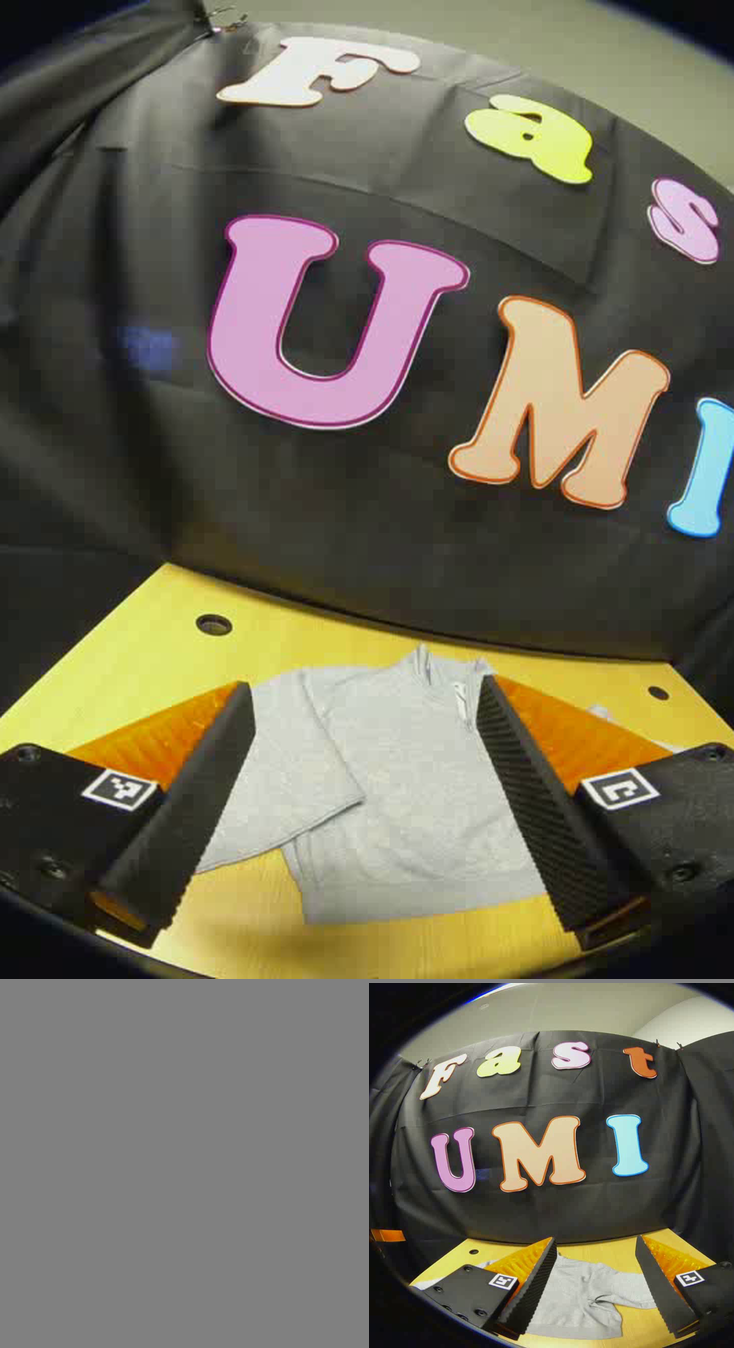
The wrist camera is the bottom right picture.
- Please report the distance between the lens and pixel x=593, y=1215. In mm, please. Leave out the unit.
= 685
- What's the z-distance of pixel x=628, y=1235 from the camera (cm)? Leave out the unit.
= 66.7
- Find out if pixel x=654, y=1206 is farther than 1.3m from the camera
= No.
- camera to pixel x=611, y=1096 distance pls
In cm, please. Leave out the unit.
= 70.1
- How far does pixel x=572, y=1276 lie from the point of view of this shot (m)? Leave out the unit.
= 0.407
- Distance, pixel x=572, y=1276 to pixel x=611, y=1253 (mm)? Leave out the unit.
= 225
